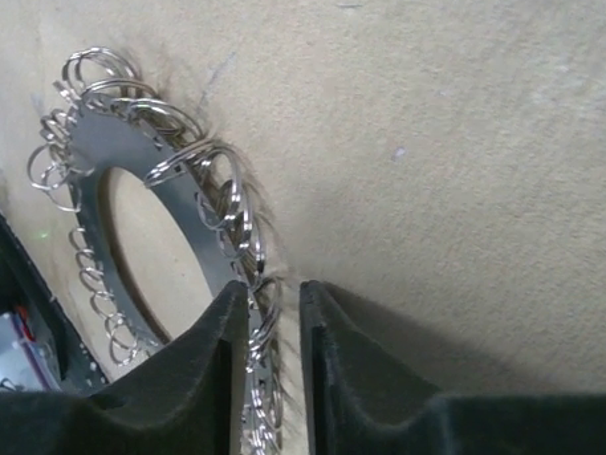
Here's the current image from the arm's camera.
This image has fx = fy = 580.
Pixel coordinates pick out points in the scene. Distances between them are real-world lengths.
distance from pixel column 317, row 35 to pixel column 305, row 218: 45 millimetres
pixel column 317, row 35 observed depth: 117 millimetres
pixel column 379, row 131 ↔ pixel column 452, row 265 distance: 30 millimetres
